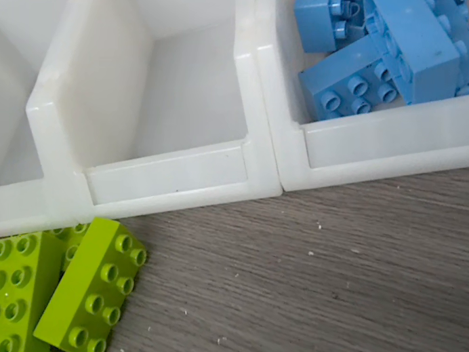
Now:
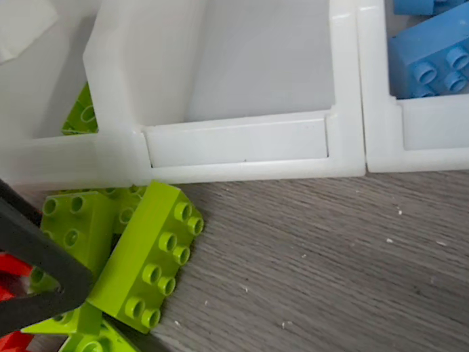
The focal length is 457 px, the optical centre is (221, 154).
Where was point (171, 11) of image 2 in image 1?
[112, 64]
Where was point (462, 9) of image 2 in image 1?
[358, 44]
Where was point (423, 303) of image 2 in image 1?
[340, 307]
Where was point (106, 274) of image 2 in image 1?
[50, 308]
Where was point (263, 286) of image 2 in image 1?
[200, 308]
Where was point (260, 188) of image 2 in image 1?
[198, 218]
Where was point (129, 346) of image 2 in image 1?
out of view
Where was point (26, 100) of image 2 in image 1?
out of view
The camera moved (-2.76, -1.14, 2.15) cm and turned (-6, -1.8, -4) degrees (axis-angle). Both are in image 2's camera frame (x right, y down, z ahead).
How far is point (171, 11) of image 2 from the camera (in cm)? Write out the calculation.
In image 1: (112, 64)
Lens distortion: small, but non-square pixels can throw off triangulation
Depth by eye ≈ 27.8 cm
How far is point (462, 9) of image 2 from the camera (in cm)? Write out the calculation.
In image 1: (358, 44)
Lens distortion: small, but non-square pixels can throw off triangulation
Depth by eye ≈ 21.6 cm
